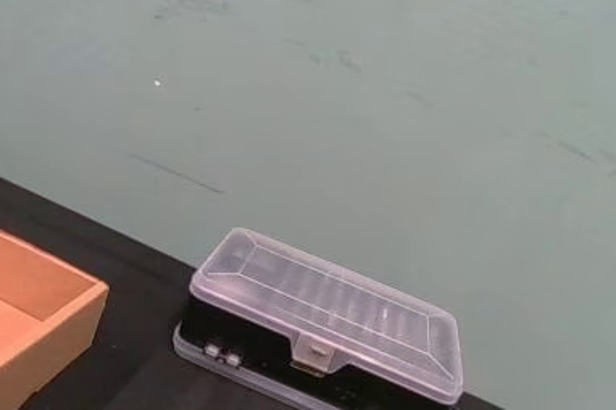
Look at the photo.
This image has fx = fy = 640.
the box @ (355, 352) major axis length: 15.2 centimetres
